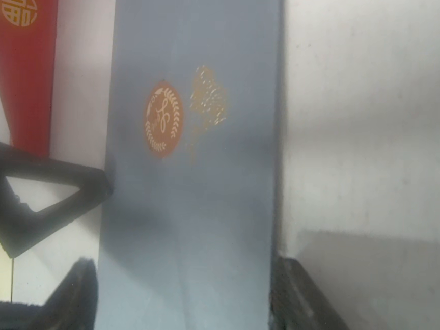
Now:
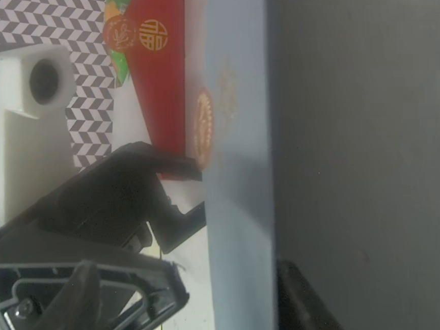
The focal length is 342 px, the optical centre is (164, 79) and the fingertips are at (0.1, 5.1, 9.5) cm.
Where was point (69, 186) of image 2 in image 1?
out of view
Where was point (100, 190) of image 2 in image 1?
out of view
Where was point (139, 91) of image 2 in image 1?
out of view
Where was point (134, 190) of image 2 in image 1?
out of view
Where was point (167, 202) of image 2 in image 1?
[15, 201]
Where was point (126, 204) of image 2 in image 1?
out of view
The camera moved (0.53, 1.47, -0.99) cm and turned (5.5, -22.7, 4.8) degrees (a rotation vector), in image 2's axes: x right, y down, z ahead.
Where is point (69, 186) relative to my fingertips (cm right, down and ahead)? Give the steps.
Match in image 1: out of view, so can't triangulate
Depth ≈ 18.0 cm
Right of the camera ≈ -5.1 cm
Down from the camera ≈ 5.3 cm
Offset = (right, down, depth) - fingertips = (-5.1, 5.3, 18.0) - (0.1, 5.1, 9.5) = (-5.2, 0.2, 8.5) cm
Is that point where the fingertips would close? no
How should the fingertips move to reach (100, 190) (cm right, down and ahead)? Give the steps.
Match in image 1: out of view, so can't triangulate
Depth ≈ 19.1 cm
Right of the camera ≈ -3.7 cm
Down from the camera ≈ 5.8 cm
Offset = (right, down, depth) - fingertips = (-3.7, 5.8, 19.1) - (0.1, 5.1, 9.5) = (-3.8, 0.7, 9.6) cm
Is that point where the fingertips would close? no
